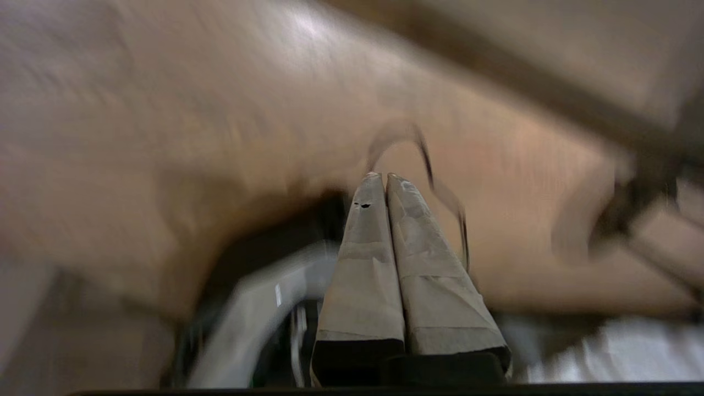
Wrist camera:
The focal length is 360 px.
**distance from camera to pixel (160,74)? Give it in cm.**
About 60 cm

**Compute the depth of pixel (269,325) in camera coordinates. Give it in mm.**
About 608 mm

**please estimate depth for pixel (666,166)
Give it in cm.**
About 122 cm

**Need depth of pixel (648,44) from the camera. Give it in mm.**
About 909 mm

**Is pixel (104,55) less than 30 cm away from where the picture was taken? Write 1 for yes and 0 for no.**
0

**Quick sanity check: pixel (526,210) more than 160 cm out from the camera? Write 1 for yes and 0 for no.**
0

